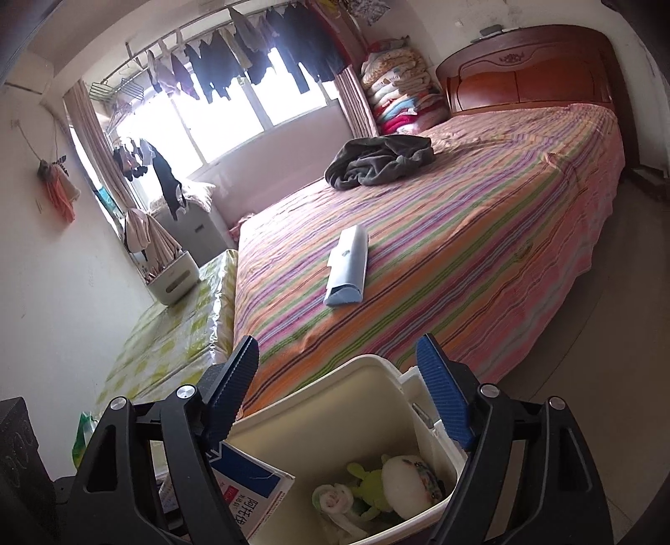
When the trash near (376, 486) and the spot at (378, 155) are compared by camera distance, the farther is the spot at (378, 155).
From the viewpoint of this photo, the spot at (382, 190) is 68.7 centimeters away.
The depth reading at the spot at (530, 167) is 43.6 centimeters.
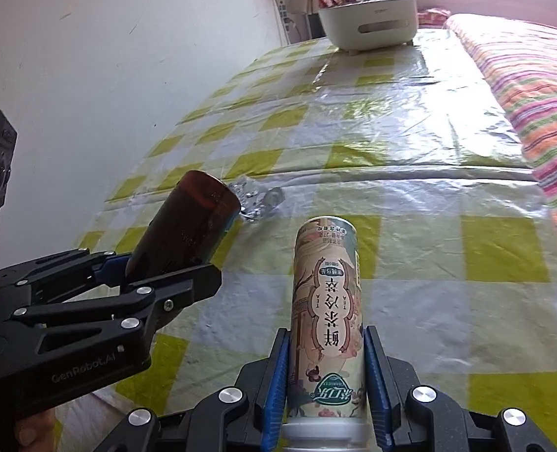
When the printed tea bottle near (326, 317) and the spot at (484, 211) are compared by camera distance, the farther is the spot at (484, 211).
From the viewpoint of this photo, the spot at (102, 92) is 59.1 centimeters away.
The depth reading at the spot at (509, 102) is 32.1 centimeters.
